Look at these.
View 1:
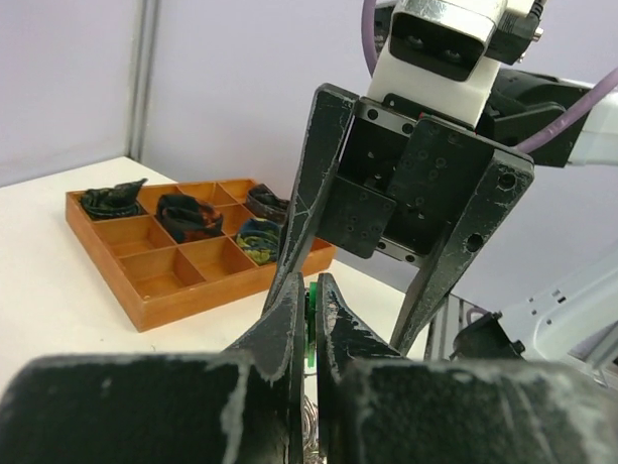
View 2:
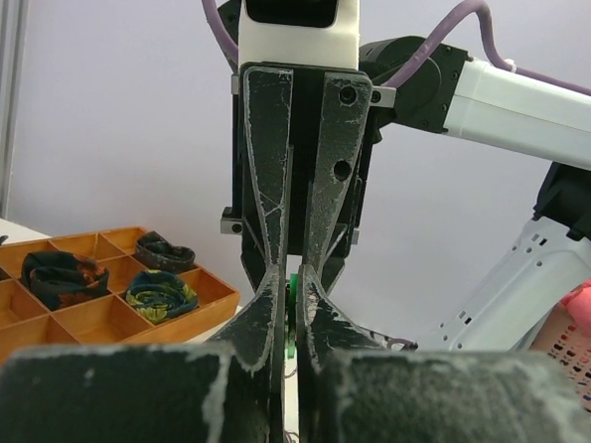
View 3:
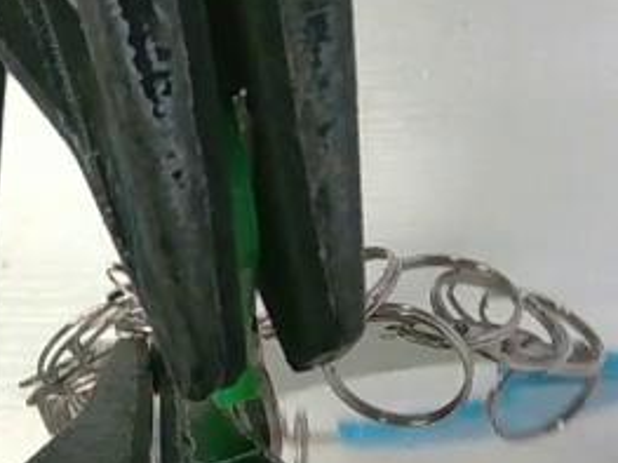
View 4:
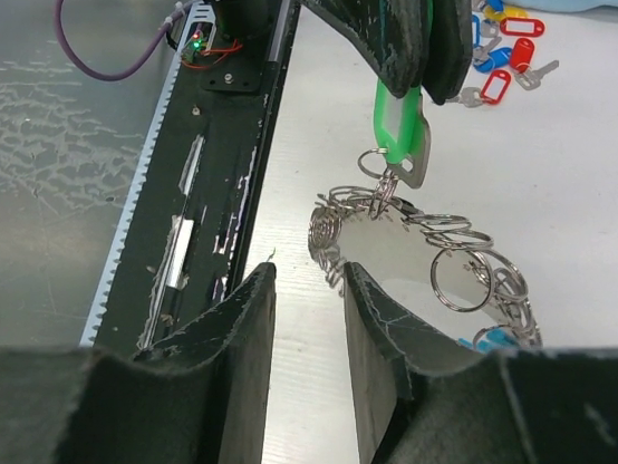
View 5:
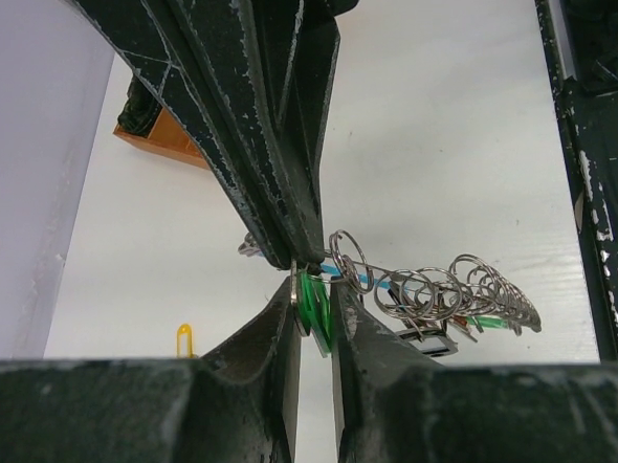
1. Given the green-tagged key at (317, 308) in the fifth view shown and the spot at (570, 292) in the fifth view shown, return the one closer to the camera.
The green-tagged key at (317, 308) in the fifth view shown is closer.
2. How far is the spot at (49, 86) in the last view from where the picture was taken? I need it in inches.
27.7 in.
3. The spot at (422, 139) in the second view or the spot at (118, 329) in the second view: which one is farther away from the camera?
That's the spot at (422, 139) in the second view.
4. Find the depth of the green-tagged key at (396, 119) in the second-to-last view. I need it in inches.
Approximately 4.4 in.
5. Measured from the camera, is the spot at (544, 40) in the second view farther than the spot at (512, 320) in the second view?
Yes.
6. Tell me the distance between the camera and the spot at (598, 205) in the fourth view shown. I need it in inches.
Close to 15.8 in.
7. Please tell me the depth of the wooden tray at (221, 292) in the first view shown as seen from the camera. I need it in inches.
I'd estimate 21.0 in.
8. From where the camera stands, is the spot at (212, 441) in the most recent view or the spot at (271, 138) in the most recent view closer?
Going with the spot at (212, 441) in the most recent view.
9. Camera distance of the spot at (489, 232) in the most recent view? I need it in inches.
The camera is 14.4 in from the spot at (489, 232) in the most recent view.
